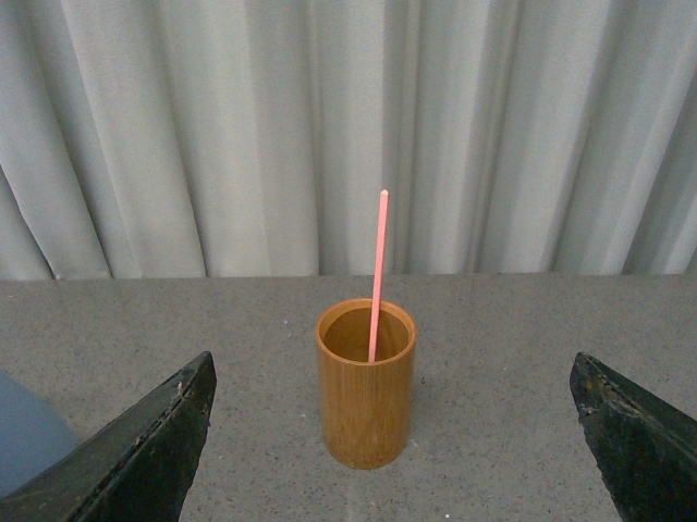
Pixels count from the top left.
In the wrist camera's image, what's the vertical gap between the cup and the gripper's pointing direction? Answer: down by 17.8 centimeters
